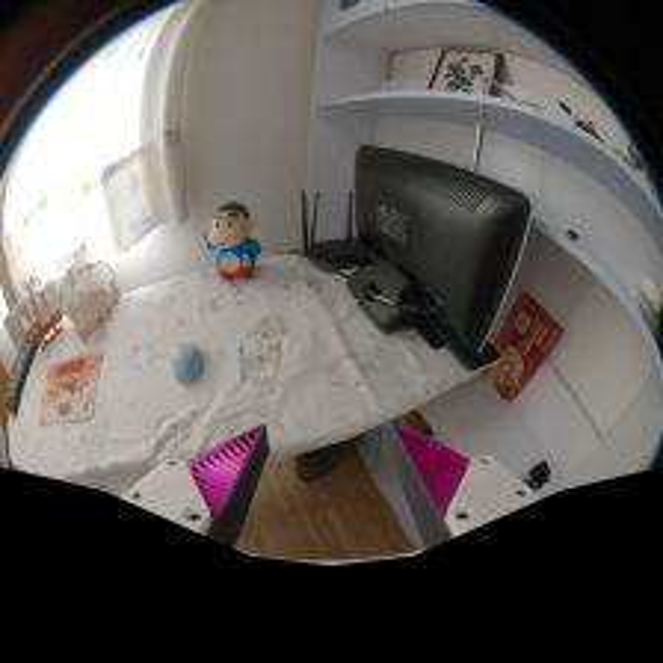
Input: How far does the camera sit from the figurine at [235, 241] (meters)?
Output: 0.592 m.
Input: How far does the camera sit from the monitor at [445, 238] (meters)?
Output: 0.389 m.
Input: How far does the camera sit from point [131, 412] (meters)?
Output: 0.358 m.
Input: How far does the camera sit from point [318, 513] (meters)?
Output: 0.945 m.
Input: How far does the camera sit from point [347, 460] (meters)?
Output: 1.156 m.
